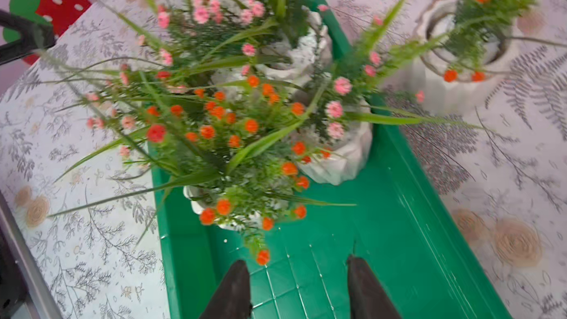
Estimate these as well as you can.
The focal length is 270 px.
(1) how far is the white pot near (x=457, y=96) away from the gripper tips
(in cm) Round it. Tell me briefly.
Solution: approx 24 cm
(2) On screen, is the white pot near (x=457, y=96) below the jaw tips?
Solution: no
